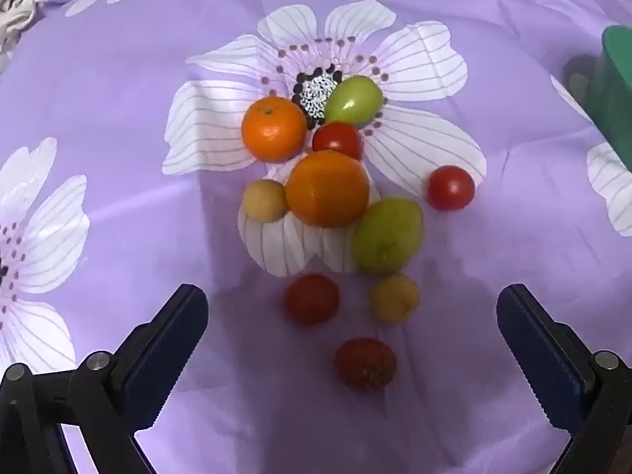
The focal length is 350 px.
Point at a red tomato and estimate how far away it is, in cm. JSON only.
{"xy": [449, 189], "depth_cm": 20.5}
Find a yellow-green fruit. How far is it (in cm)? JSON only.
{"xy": [396, 296], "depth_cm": 16.5}
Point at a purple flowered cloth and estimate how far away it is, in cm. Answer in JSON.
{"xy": [110, 166], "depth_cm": 20.3}
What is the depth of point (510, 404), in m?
0.130
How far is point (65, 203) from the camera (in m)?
0.188
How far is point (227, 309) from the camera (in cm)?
15.8
